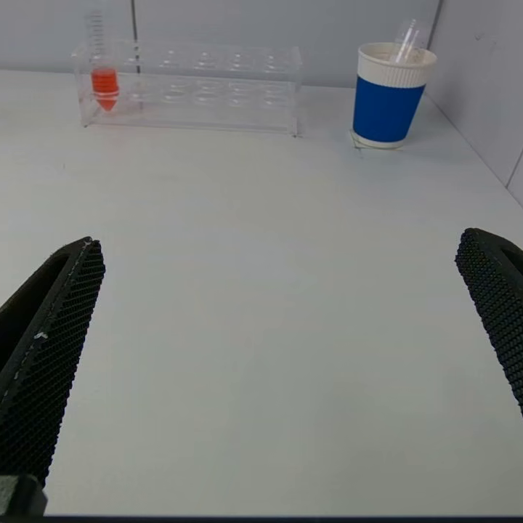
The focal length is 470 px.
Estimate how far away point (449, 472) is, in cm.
22.4
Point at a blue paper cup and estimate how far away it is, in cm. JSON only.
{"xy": [390, 82], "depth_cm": 45.4}
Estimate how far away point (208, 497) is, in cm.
21.0
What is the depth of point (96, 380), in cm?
25.6
